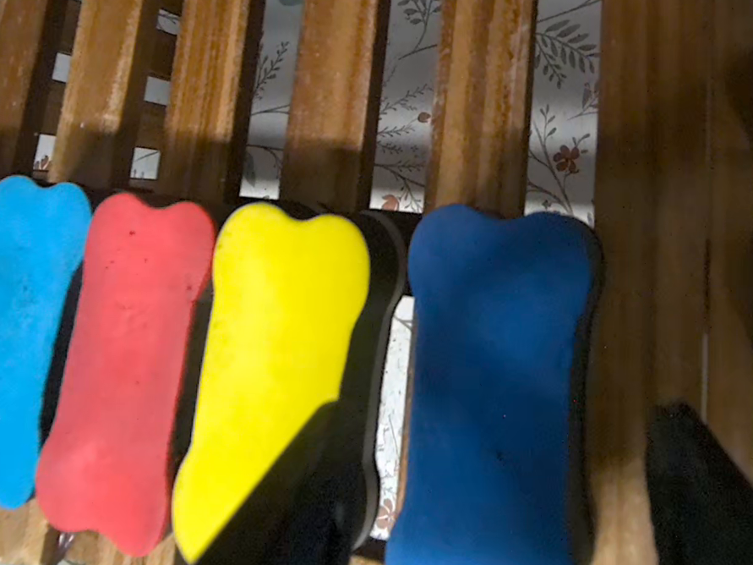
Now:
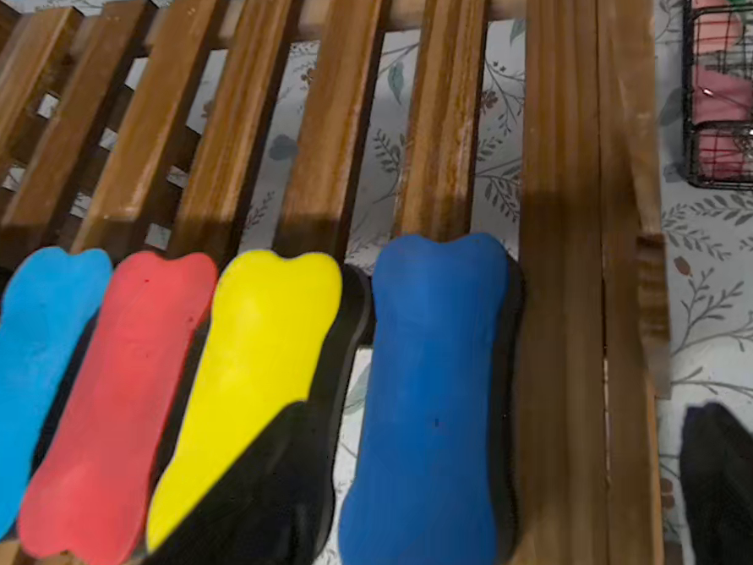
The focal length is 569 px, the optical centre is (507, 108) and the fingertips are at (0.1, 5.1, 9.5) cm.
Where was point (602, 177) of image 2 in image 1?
[712, 113]
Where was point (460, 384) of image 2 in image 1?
[528, 411]
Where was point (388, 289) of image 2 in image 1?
[429, 273]
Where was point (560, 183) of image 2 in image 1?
[652, 117]
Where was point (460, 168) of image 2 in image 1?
[514, 92]
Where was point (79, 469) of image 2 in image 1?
[91, 447]
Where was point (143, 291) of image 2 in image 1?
[129, 246]
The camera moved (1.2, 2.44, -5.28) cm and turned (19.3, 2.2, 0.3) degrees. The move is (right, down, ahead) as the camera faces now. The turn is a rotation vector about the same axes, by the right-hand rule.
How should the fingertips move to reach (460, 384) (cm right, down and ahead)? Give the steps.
Match in image 1: (528, 411)
Lens distortion: small
Without the rotation = (528, 411) rotated by (-19.3, -2.2, -0.3) degrees = (512, 725)
Shift in y = 725 − 384 = 341 px
Pixels from centre = 725 − 108 = 617 px
Depth = (focal length × move down − pixels from centre × move ahead) ÷ shift = (569 × 2.44 − 617 × (-5.28)) ÷ 341 = (1388.36 − (-3257.76)) ÷ 341 = 4646.12 ÷ 341 = 13.6 cm
Right of the camera ≈ -1.1 cm
Down from the camera ≈ 6.2 cm
From the fingertips = (right, down, depth) − fingertips = (-1.1, 6.2, 13.6) − (0.1, 5.1, 9.5) = (-1.2, 1.1, 4.1) cm
Between the fingers? no
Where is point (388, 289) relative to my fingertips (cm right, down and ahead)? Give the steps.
Match in image 1: (429, 273)
Lens distortion: small
Without the rotation = (429, 273) rotated by (-19.3, -2.2, -0.3) degrees = (392, 516)
Shift in y = 516 − 289 = 227 px
Pixels from centre = 516 − 108 = 408 px
Depth = (focal length × move down − pixels from centre × move ahead) ÷ shift = (569 × 2.44 − 408 × (-5.28)) ÷ 227 = (1388.36 − (-2154.24)) ÷ 227 = 3542.6 ÷ 227 = 15.6 cm
Right of the camera ≈ -3.3 cm
Down from the camera ≈ 4.6 cm
From the fingertips = (right, down, depth) − fingertips = (-3.3, 4.6, 15.6) − (0.1, 5.1, 9.5) = (-3.4, -0.5, 6.1) cm
Between the fingers? no
